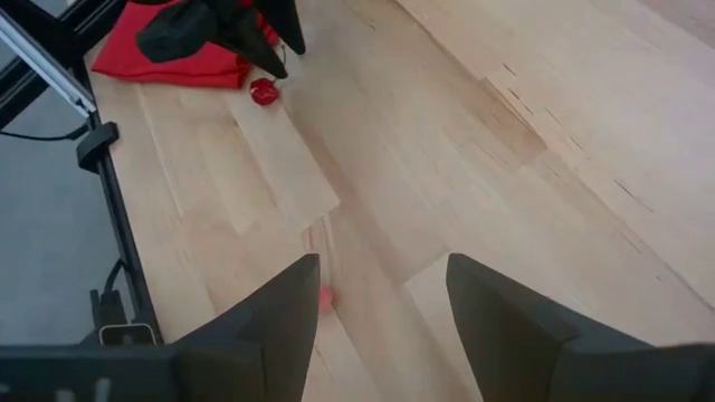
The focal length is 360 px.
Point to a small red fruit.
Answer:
(265, 92)

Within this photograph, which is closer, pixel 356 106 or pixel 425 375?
pixel 425 375

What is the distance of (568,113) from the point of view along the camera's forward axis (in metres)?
0.244

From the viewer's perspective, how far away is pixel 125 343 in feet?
0.911

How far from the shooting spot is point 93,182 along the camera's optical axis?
40.8 centimetres

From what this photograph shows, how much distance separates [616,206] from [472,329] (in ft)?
0.608

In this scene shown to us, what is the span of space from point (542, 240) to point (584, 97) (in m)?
0.103

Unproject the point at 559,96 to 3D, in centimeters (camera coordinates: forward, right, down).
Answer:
(24.9, 14.2, -7.4)

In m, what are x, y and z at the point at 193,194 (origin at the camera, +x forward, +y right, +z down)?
(0.344, -0.152, -0.008)

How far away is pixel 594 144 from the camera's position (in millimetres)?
232

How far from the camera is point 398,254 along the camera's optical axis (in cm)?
25.7

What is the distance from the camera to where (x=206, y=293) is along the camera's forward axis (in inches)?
12.08

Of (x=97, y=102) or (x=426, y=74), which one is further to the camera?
(x=97, y=102)

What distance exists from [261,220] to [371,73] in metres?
0.157

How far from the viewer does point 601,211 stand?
22.0 centimetres

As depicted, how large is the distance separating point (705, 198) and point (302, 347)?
24.6cm

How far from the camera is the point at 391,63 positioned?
30.7 cm
